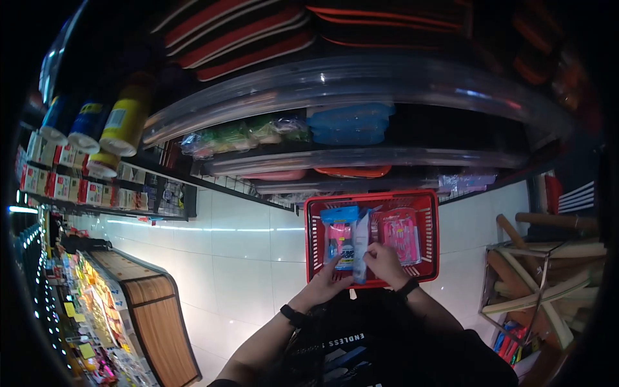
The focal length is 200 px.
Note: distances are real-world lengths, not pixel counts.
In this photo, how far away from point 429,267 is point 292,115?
26.09 inches

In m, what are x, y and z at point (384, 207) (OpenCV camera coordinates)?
(0.334, 0.046, 0.859)

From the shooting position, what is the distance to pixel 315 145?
15.49 inches

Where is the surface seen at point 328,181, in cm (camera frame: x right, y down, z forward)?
(6.7, -6.4, 75.9)

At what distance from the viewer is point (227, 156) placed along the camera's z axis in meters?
0.47

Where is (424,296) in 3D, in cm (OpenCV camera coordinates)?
(26.5, 23.1, 36.3)

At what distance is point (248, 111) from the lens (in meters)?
0.21

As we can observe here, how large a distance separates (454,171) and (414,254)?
1.115 ft

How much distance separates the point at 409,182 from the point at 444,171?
0.21 meters

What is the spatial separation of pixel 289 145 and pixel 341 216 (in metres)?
0.44

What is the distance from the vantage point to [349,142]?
1.224 feet

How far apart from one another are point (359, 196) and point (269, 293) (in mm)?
1138

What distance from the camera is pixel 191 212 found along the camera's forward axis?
156.1cm

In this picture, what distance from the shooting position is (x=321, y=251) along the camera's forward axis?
2.513ft

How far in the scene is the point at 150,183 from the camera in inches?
43.43

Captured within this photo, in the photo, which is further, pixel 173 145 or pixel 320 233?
pixel 320 233

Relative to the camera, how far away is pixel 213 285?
1.49 m

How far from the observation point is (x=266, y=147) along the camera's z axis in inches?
16.64

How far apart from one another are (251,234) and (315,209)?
2.895ft
